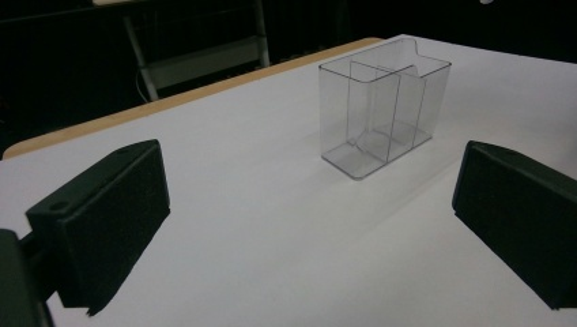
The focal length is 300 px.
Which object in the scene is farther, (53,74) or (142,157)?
(53,74)

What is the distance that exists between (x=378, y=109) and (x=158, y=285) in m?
0.23

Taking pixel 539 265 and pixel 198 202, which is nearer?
pixel 539 265

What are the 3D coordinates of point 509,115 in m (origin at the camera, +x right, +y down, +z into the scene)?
(0.284, -0.063, 0.377)

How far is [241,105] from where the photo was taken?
46.8 centimetres

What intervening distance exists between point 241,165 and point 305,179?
0.08 m

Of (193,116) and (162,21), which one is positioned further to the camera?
(162,21)

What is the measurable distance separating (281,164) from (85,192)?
275 millimetres

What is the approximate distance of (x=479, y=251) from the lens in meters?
0.22

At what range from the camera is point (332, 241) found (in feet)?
0.79

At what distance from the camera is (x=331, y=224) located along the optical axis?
0.839ft

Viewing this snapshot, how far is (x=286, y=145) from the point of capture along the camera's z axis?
364 mm

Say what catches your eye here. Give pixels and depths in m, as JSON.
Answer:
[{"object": "box", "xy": [385, 102], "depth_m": 0.262}]

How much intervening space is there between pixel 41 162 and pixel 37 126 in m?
1.85

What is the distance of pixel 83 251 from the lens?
5.8 centimetres

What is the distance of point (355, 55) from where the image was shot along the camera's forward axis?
0.969 ft

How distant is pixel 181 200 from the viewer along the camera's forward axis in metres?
0.30

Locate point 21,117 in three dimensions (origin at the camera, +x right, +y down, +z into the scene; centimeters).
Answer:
(-155.1, -26.6, 169.8)
